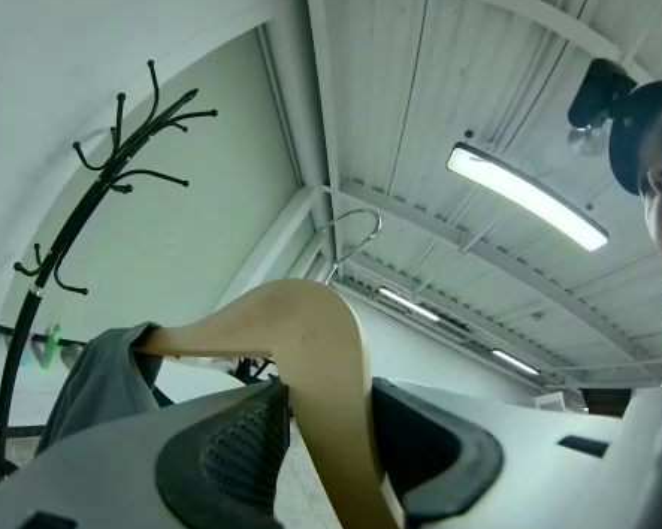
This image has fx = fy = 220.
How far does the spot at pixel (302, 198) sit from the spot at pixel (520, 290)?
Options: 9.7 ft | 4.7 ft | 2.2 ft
9.7 ft

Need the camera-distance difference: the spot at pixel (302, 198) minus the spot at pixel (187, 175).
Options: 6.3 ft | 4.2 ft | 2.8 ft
4.2 ft

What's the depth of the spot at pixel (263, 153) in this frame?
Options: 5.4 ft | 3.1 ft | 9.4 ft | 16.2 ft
5.4 ft

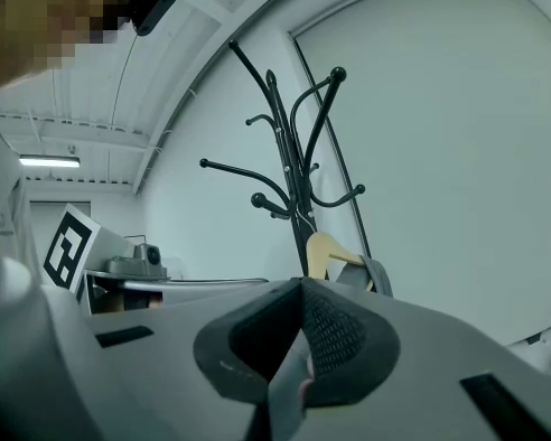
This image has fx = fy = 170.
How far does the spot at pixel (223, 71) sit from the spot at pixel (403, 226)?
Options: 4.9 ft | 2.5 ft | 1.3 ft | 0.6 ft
4.9 ft

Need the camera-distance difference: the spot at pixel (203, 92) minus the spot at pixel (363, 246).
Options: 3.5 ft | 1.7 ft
1.7 ft

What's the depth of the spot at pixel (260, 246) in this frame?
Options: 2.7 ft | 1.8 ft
2.7 ft

